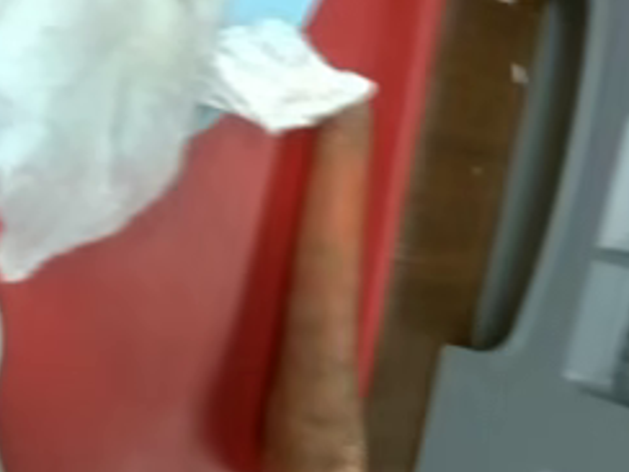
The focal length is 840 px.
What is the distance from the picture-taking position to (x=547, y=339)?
1.100 ft

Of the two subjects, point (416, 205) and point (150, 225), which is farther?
point (416, 205)

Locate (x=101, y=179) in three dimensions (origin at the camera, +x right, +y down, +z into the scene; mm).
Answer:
(-51, -14, 196)

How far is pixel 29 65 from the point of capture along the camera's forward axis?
17.5 cm

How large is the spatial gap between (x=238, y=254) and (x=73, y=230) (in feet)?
0.273

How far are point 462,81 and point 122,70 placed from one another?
17.5cm

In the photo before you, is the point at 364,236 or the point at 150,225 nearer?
the point at 150,225

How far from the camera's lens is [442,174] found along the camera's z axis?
339 mm

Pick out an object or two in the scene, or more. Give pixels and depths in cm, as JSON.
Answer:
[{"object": "flat red tray", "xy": [155, 455], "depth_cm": 26.5}]

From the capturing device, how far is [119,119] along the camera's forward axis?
0.636 ft

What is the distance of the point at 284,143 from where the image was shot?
10.86 inches

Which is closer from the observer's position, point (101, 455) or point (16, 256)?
point (16, 256)

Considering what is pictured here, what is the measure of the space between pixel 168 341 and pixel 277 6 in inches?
4.09

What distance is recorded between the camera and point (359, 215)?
279 millimetres

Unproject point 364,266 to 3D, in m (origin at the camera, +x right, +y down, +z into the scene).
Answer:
(0.016, 0.011, 0.299)

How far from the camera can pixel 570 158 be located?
1.084 ft

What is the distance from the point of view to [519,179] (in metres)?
0.363

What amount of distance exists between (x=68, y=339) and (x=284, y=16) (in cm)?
10.9
